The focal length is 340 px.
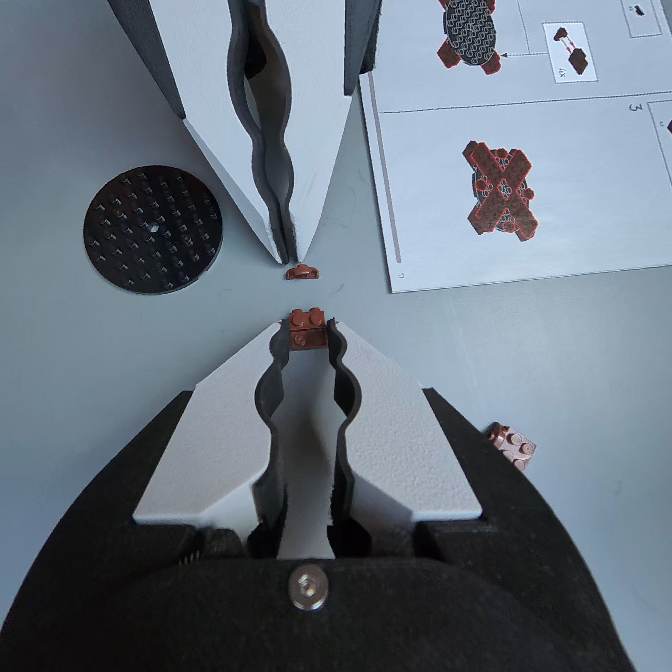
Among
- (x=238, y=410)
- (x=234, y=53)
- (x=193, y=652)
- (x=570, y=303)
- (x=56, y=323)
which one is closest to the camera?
(x=193, y=652)

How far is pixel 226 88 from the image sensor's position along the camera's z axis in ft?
0.386

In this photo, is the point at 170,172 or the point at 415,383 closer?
the point at 415,383

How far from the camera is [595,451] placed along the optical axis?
158mm

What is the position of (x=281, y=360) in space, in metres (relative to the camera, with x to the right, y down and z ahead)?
(-0.021, 0.010, 0.125)

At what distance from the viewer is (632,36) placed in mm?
206

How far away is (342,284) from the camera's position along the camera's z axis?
162 mm

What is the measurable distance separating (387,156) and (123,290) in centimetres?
14.5

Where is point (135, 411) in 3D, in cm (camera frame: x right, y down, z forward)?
(-8.9, 3.4, 14.1)

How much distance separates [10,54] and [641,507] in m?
0.373

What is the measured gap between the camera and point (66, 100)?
0.166 meters

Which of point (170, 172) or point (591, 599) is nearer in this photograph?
point (591, 599)

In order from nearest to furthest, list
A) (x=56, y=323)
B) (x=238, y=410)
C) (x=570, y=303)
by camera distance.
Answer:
1. (x=238, y=410)
2. (x=56, y=323)
3. (x=570, y=303)

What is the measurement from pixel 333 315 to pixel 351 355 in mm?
52

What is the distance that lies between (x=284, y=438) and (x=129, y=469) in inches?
3.21

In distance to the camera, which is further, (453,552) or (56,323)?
(56,323)

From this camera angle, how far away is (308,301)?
15.9 cm

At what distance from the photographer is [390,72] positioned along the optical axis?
0.187 metres

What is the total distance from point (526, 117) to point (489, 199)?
52 millimetres

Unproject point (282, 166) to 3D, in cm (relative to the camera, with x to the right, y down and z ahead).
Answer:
(-2.8, -8.4, 17.1)

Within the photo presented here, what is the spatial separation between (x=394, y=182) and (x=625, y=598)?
21.3 cm

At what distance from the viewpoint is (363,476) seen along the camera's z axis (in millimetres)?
70

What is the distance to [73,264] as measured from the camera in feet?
0.494
